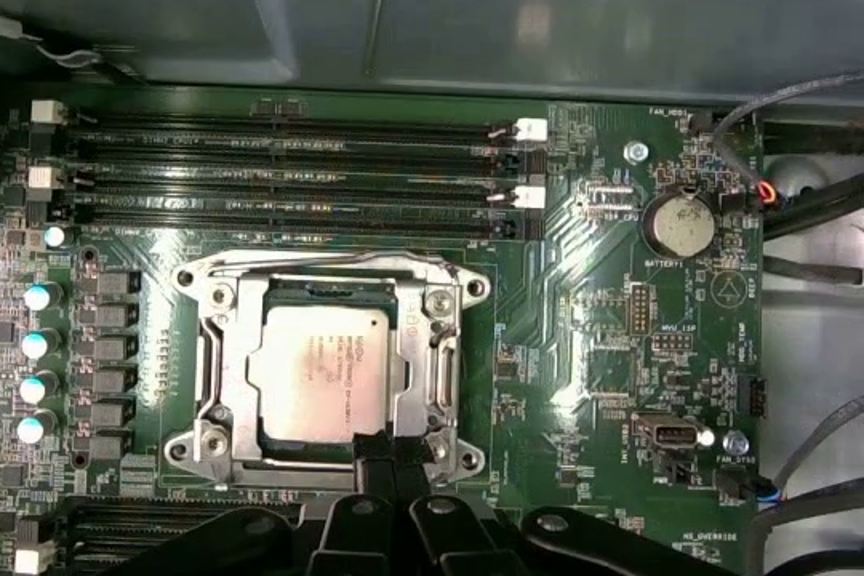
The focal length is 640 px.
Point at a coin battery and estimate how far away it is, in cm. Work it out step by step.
Pixel: (680, 226)
Edge pixels: (640, 222), (716, 222)
Size in pixels = 716 - 640 = 76 px
Real size: about 2.3 cm
Depth = focal length * real size / size in pixels = 640 * 2.3 / 76 = 19.4 cm
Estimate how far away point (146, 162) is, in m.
0.204
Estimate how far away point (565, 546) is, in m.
0.101
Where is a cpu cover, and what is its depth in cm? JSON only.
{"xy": [220, 360], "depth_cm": 20.0}
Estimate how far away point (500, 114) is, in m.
0.206
